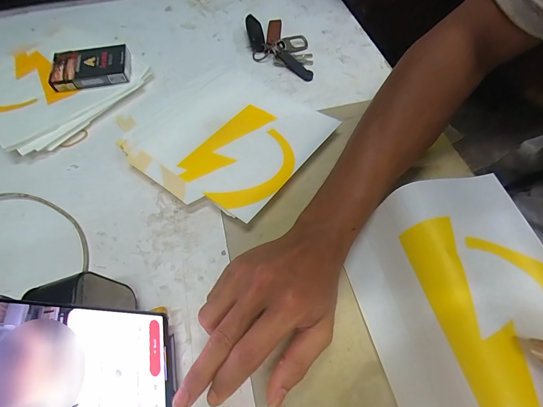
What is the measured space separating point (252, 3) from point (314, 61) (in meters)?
0.195

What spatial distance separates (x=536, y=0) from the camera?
238 millimetres

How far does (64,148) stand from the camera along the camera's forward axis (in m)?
0.378

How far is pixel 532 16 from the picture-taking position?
242mm

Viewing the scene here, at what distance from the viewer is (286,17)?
526 mm

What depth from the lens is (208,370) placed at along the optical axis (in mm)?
201

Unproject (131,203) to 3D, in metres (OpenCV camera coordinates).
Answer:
(-0.156, 0.000, 0.338)

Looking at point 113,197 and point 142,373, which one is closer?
point 142,373

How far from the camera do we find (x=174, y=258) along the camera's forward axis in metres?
0.301

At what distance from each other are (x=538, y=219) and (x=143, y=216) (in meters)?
0.429

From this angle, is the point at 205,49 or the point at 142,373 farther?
the point at 205,49

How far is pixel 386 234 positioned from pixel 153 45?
0.454 m

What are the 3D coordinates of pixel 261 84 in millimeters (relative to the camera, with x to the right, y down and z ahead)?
(-15, -169, 430)

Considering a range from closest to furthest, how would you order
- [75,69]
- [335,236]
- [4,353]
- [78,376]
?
[4,353] < [78,376] < [335,236] < [75,69]

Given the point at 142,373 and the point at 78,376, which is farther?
the point at 142,373

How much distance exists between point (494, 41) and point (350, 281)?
0.255 meters

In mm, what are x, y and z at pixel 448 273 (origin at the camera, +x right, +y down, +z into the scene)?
(126, 50, 217)

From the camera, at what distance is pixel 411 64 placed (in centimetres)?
30.2

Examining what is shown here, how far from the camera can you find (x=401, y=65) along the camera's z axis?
31.1 cm

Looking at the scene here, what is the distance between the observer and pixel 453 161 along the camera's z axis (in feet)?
1.141

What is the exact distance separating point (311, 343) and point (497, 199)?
203 millimetres

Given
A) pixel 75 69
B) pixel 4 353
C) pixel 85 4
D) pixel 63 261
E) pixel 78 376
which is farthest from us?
pixel 85 4

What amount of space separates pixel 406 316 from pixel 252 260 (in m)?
0.126
